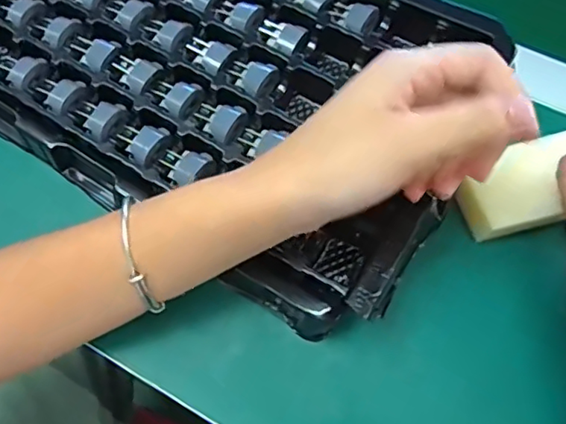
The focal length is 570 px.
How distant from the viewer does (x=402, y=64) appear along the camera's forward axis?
0.882ft

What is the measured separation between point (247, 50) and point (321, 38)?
0.164 feet

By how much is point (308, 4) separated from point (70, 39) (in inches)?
6.32

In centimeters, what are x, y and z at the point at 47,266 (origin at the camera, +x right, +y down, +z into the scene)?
(-12.0, 2.8, 27.7)

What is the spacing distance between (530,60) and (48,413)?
1.651ft

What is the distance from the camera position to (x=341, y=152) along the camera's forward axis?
258 mm

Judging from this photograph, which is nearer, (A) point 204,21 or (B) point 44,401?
(A) point 204,21

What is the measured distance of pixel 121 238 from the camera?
27.5 centimetres

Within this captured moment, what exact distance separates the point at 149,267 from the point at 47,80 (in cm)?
15.5

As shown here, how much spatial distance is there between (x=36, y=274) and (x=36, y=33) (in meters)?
0.17

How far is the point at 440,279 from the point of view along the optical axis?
0.37 metres

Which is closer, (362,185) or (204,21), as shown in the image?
(362,185)

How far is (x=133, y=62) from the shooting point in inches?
14.10

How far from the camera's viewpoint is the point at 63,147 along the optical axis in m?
0.36

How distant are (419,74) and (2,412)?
0.43 m

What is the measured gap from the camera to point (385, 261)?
0.31 metres

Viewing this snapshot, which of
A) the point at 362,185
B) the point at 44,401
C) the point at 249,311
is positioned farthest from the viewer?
the point at 44,401

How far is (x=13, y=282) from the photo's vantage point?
0.28 m

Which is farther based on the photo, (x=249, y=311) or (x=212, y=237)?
(x=249, y=311)

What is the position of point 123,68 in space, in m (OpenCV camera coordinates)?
(-0.103, -0.093, 0.356)

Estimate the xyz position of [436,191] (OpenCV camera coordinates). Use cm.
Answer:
(7.7, -1.1, 30.7)

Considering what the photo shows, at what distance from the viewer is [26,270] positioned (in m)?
0.28

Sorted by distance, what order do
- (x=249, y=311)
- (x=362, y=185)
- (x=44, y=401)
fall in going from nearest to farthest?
(x=362, y=185), (x=249, y=311), (x=44, y=401)
